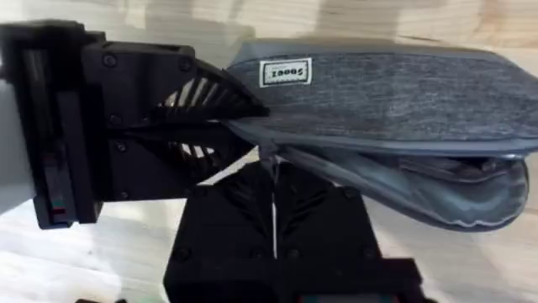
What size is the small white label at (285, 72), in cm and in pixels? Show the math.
Physical size ≈ 3.6 cm
Edges: (260, 74), (311, 71)
Size in the image = √((311 - 260)² + (74 - 71)²) = 51 px
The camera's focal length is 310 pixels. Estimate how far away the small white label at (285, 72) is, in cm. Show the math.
Depth = focal length · physical size / size in the image = 310 · 3.6 / 51 = 21.9 cm
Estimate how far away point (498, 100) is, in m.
0.199
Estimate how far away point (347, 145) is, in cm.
19.3
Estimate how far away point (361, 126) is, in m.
0.197
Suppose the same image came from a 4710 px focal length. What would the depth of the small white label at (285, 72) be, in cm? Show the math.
Depth = focal length · physical size / size in the image = 4710 · 3.6 / 51 = 332.5 cm
